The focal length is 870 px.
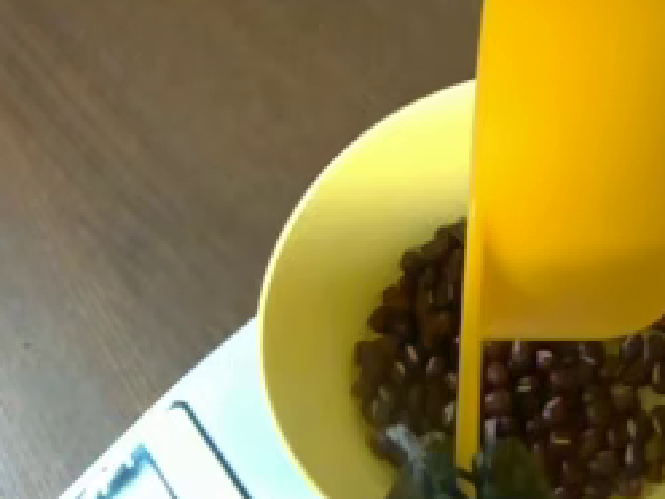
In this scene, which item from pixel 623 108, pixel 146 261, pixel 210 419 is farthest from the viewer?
pixel 146 261

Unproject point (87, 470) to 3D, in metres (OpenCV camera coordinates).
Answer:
(-0.073, 0.067, 0.290)

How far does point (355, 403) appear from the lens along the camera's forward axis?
0.228 meters

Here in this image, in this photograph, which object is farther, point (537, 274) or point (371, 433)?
point (371, 433)

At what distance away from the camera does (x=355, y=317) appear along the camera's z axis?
238 mm

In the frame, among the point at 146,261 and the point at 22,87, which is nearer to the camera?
the point at 146,261

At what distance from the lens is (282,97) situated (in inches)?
14.26

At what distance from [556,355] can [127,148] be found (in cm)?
22.4

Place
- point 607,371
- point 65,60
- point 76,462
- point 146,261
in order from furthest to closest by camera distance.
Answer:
point 65,60
point 146,261
point 76,462
point 607,371

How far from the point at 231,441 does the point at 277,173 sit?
0.113 meters

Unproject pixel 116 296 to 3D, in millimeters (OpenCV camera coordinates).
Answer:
(-77, 16, 342)

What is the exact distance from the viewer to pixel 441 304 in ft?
0.772

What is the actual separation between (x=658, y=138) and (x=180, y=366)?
24.7 cm

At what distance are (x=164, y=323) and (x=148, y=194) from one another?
0.059 metres

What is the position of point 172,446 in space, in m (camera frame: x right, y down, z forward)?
(-0.046, 0.058, 0.279)

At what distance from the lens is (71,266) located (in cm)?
35.7

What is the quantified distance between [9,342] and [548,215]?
11.51 inches

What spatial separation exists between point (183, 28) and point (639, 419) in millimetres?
281

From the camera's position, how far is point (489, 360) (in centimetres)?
22.2

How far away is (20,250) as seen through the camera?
0.370 m

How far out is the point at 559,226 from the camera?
0.095 metres

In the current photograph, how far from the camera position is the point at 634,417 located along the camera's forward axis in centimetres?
20.8

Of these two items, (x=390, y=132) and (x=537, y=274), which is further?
(x=390, y=132)
